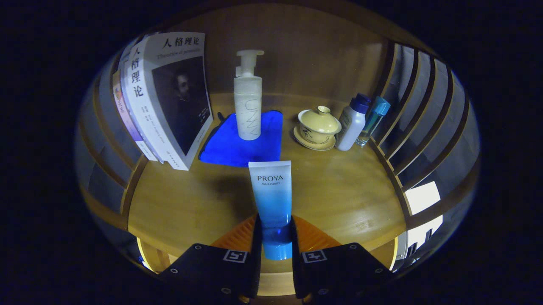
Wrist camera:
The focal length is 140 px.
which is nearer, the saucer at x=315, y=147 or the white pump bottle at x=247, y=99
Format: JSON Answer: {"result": "white pump bottle"}
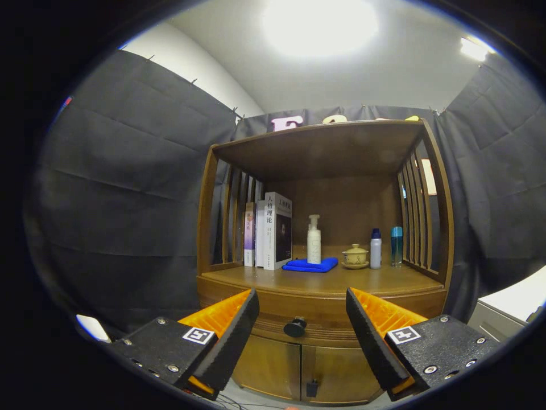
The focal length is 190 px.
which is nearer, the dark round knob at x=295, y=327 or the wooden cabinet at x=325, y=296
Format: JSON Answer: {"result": "dark round knob"}
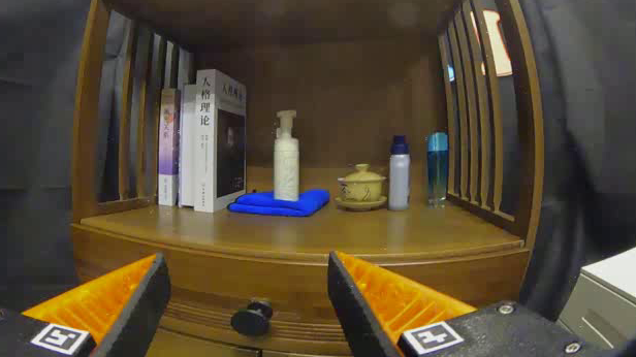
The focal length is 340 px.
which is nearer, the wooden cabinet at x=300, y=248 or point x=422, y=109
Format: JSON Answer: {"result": "wooden cabinet at x=300, y=248"}
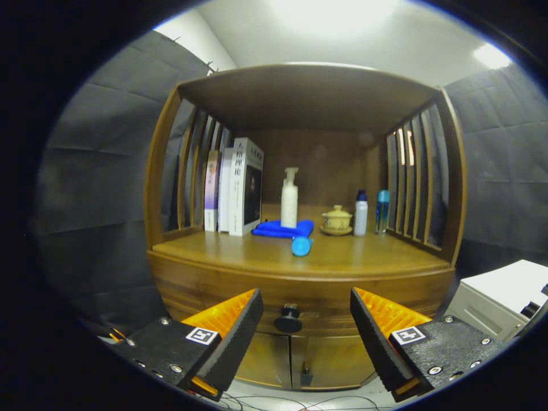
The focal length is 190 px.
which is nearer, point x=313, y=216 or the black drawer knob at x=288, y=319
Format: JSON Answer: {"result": "black drawer knob at x=288, y=319"}
